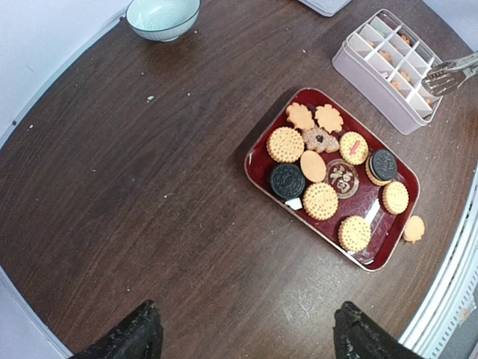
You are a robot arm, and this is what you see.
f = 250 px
**To blur out the brown cookie seen at (317, 140) for privacy, which half of the image can stay sharp, right or left?**
Left

**To retreat from the dark red tray seen at (366, 201), should a gripper at the image's centre head right or left in the picture?**
Left

**If the dark red tray seen at (366, 201) were pushed a little toward the right edge of the frame, would it get farther from the centre?**
Yes

**If a camera's view just spans the dark red tray seen at (366, 201), would the brown cookie seen at (317, 140) at that same distance fit inside it too?**
Yes

**From the camera's own point of view, is the brown cookie seen at (317, 140) toward its left or right?**
Right

